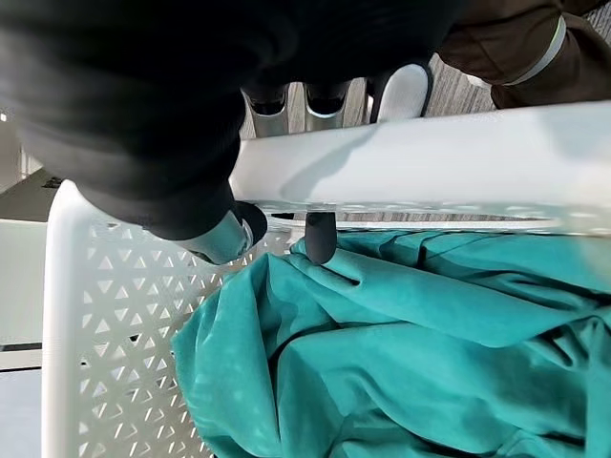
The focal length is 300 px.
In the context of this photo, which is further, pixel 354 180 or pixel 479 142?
pixel 354 180

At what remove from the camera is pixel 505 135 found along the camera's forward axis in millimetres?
60

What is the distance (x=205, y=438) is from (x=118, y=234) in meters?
0.13

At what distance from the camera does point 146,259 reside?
0.534 feet

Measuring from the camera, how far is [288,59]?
0.07 m

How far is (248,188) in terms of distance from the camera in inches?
4.36

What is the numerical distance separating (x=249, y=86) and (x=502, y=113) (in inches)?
2.93

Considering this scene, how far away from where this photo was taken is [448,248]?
0.16 m

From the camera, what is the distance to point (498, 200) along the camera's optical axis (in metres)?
0.07

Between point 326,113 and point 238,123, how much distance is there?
0.221ft

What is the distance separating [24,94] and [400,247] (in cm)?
16.7

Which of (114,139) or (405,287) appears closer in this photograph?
(114,139)

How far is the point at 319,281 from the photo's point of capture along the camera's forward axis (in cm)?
16.7

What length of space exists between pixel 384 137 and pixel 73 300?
0.465ft

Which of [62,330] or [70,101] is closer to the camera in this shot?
[70,101]

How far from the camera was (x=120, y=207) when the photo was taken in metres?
0.07

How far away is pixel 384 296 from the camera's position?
0.15m

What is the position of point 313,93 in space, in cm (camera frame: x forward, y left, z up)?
(11.1, -0.8, 5.5)

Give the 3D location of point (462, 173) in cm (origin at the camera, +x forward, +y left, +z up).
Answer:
(6.8, -3.9, 1.6)

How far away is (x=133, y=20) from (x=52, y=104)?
18 mm

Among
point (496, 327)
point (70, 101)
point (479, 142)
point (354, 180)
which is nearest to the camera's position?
point (70, 101)

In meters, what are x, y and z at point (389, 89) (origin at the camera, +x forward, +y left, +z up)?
(0.087, -0.029, 0.044)

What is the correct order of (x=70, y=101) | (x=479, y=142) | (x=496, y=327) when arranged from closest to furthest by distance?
1. (x=70, y=101)
2. (x=479, y=142)
3. (x=496, y=327)
